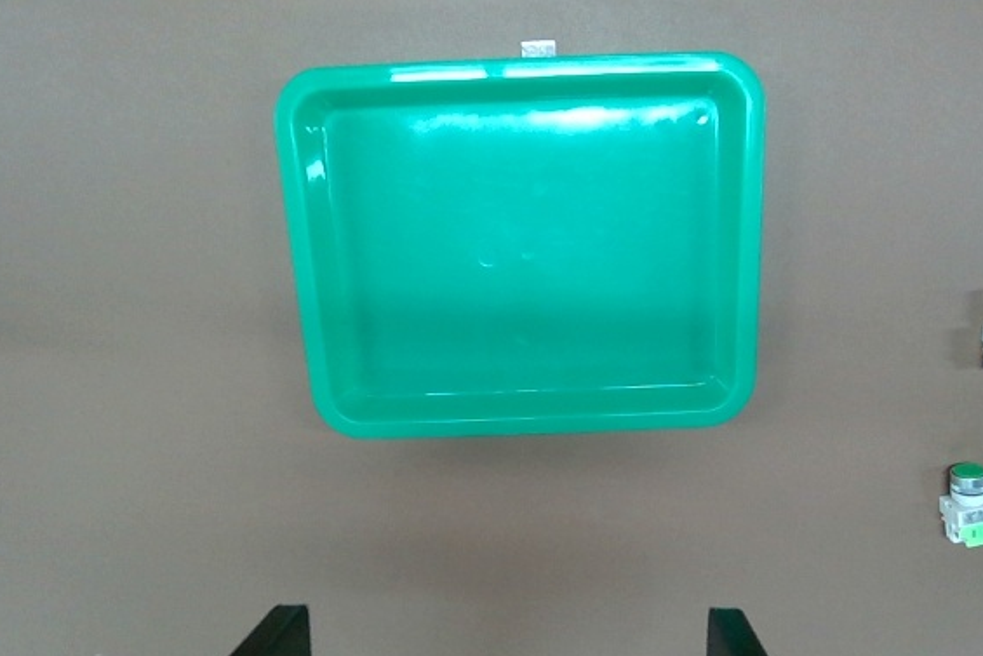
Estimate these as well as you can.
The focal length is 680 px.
Prompt: Along the tool's pointing axis, how far past the tip is the tray at column 526, row 234 (cm)?
Response: Moving straight along its axis, the tool tip reaches the level of the tray at column 526, row 234 after 35.0cm.

Prompt: Gripper vs the tray at column 526, row 234 in the camera picture: move up or move down to point straight at it?
Response: To line up on the tray at column 526, row 234, the camera view shows the gripper should go up.

